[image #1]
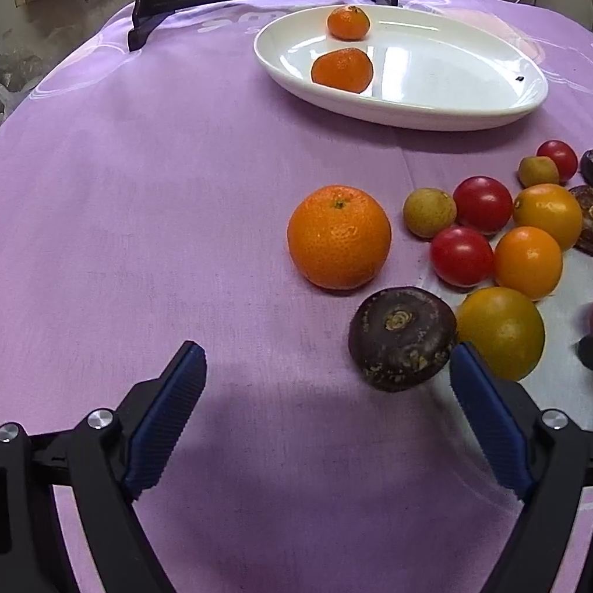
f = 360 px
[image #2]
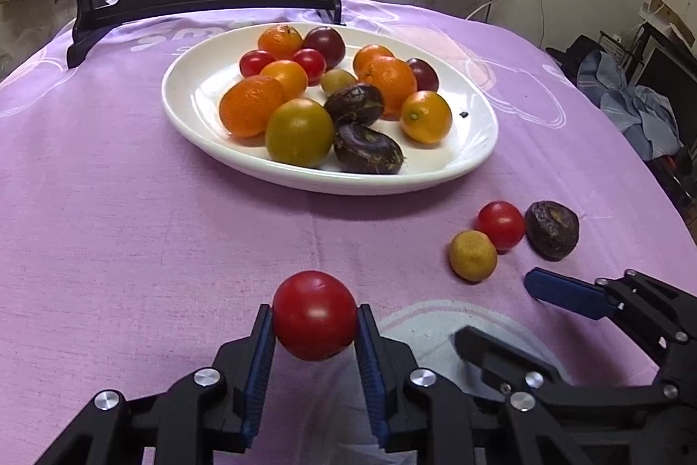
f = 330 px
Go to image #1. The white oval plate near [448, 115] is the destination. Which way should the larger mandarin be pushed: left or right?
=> right
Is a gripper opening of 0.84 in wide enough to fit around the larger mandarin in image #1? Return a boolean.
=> False
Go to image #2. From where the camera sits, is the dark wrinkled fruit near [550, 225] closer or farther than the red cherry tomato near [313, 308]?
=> farther
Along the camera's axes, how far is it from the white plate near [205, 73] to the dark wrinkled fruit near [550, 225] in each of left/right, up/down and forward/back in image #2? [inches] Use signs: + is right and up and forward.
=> (9.6, -5.1, -2.8)
